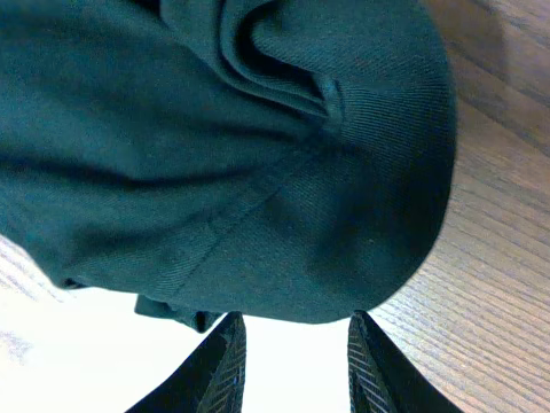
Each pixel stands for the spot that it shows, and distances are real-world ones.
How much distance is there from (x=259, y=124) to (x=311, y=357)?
4.49 inches

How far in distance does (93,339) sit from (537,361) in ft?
0.750

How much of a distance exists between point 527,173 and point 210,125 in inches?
5.12

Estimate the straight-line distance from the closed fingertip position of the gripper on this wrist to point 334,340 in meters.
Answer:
0.090

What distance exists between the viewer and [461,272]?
0.155 metres

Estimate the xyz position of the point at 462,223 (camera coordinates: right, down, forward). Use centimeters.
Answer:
(7.9, 0.7, 15.2)

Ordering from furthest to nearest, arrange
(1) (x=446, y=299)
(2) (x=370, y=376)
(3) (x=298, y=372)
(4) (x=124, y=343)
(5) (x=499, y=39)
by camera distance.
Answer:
(4) (x=124, y=343) → (3) (x=298, y=372) → (1) (x=446, y=299) → (5) (x=499, y=39) → (2) (x=370, y=376)

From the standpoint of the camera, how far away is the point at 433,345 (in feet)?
0.536

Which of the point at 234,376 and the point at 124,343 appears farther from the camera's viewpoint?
the point at 124,343

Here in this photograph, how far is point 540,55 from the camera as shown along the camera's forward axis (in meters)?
0.135

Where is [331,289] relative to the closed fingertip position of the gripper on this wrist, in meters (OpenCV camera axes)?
(0.016, -0.003, 0.044)

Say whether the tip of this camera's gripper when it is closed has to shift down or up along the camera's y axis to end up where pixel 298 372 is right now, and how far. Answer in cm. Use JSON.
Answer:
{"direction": "down", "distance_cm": 4.8}

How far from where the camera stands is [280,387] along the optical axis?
0.189 m

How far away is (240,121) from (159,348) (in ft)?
0.442

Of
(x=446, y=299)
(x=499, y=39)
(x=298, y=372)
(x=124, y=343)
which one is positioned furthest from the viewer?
(x=124, y=343)

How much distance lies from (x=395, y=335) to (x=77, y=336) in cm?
18.1

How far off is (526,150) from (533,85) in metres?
0.025

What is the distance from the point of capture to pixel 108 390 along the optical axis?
224 millimetres

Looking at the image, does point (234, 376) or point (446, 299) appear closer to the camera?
point (234, 376)

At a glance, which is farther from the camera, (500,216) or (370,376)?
(500,216)

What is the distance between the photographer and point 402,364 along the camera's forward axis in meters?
0.065

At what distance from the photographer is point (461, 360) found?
0.161 m

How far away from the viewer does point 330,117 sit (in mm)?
144

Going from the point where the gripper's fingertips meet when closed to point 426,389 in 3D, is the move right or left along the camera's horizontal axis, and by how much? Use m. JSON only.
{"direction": "right", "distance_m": 0.019}

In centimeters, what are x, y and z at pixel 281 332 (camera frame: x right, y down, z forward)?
(0.3, 6.2, 18.5)

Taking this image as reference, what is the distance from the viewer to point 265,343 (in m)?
0.188

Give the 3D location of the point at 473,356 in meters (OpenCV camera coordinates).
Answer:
(0.088, 0.066, 0.159)
